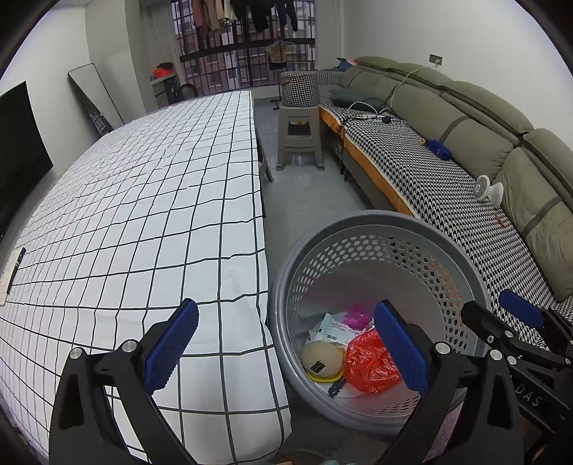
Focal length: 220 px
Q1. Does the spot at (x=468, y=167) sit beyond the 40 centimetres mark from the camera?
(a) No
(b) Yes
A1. (b)

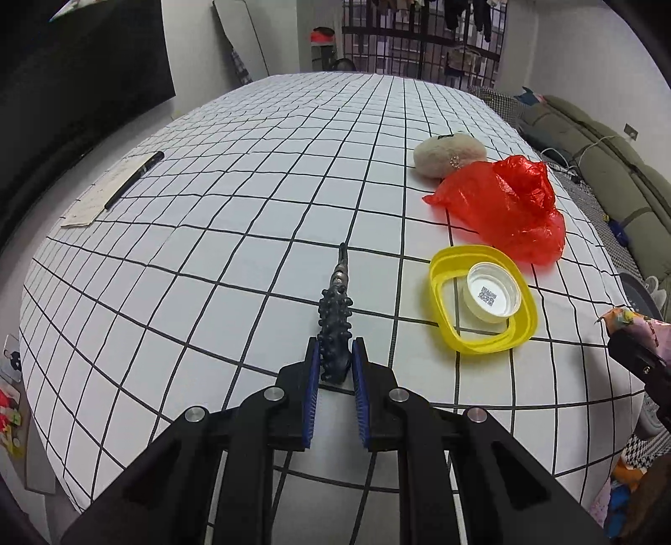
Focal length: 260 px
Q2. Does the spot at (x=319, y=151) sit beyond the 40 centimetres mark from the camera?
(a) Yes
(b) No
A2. (b)

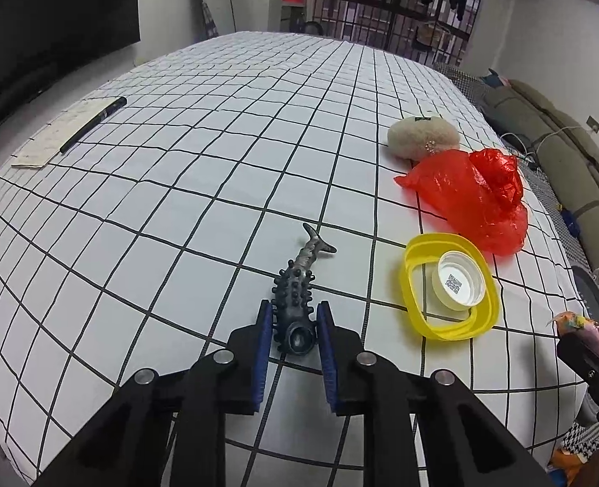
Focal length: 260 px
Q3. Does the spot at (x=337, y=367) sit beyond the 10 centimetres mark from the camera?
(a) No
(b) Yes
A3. (a)

